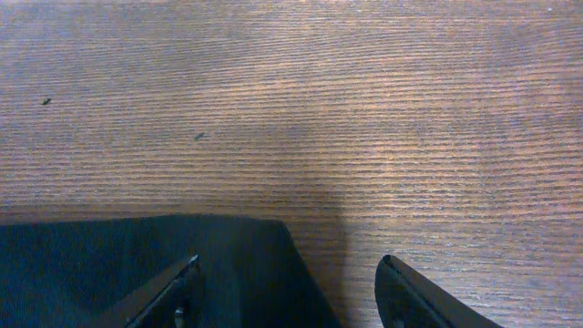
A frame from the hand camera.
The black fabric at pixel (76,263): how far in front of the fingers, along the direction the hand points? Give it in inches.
0.8 in

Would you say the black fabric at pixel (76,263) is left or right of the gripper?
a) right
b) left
b)

